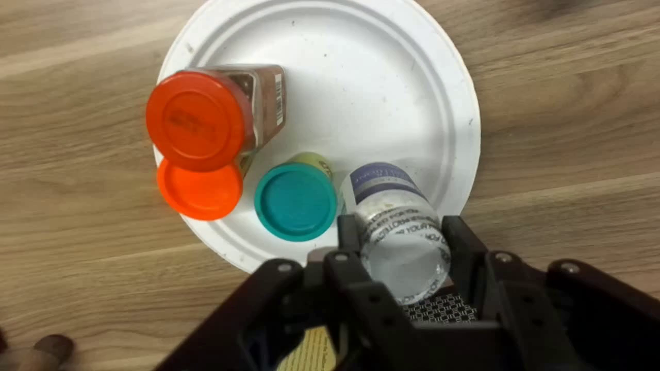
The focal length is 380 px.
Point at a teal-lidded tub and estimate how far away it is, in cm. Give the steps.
Location: (296, 201)
Opposite edges: (267, 173), (325, 230)
Size in pixels = sqrt((325 - 267)^2 + (230 - 173)^2) = 81 px
True size: about 4.9 cm
Distance = focal length * true size / size in pixels = 380 * 4.9 / 81 = 23.0 cm
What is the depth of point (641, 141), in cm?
25.3
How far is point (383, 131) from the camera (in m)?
0.261
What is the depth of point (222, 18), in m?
0.229
